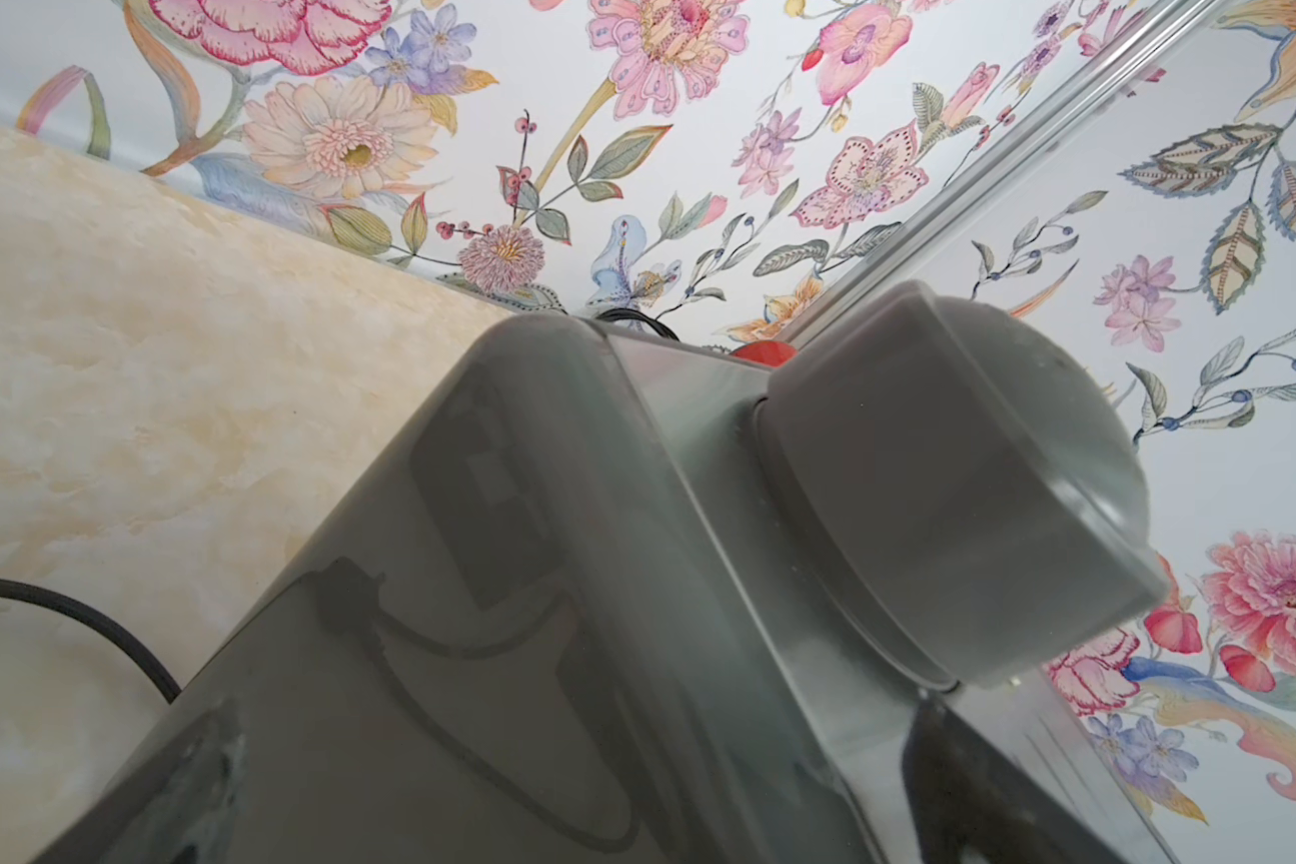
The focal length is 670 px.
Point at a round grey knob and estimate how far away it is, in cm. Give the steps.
Position in the image: (943, 440)
Edge pixels: (822, 562), (1105, 399)
Size in pixels = sqrt((1105 - 822)^2 + (562 - 399)^2) = 327 px
Actual size: about 6.0 cm
Distance from the camera = focal length * actual size / size in pixels = 670 * 6.0 / 327 = 12.3 cm
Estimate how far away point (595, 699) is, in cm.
9.3
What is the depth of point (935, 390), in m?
0.123
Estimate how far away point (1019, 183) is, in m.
0.803
